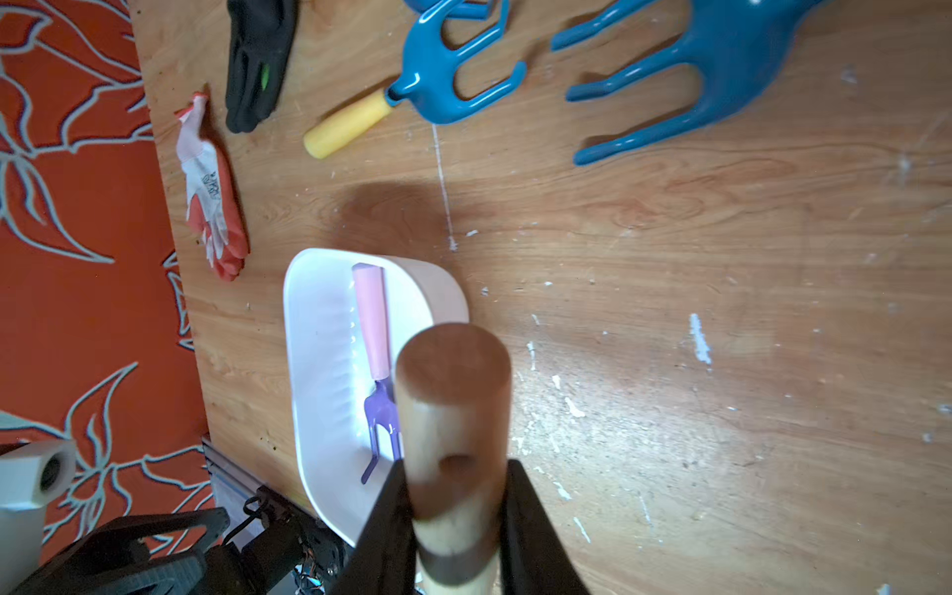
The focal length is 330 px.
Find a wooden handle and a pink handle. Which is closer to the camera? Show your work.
Wooden handle: at (457, 467), depth ≈ 6.2 cm
Pink handle: at (368, 275), depth ≈ 29.6 cm
Depths: 6.2 < 29.6
Answer: wooden handle
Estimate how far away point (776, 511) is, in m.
0.18
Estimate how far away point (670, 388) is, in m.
0.20
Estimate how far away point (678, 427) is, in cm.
20.3
